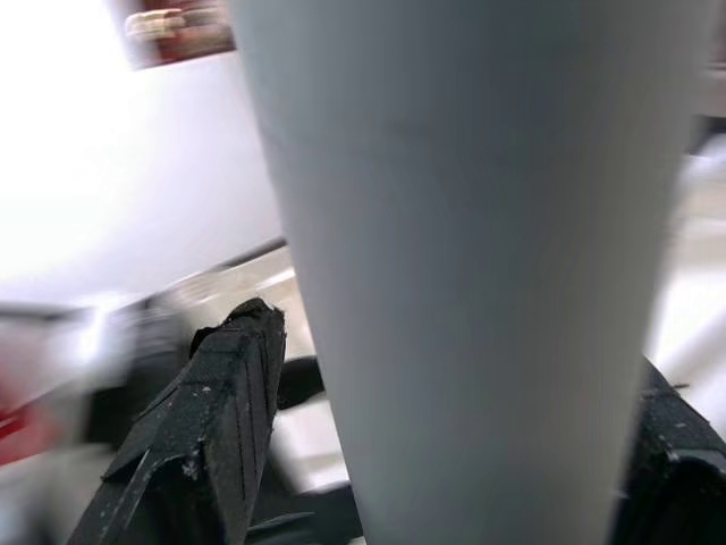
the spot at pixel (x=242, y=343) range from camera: 0.081 m
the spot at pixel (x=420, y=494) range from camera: 0.065 m
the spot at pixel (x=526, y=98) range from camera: 0.045 m
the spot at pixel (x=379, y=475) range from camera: 0.069 m
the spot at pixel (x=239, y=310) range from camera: 0.098 m
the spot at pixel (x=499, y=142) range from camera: 0.046 m
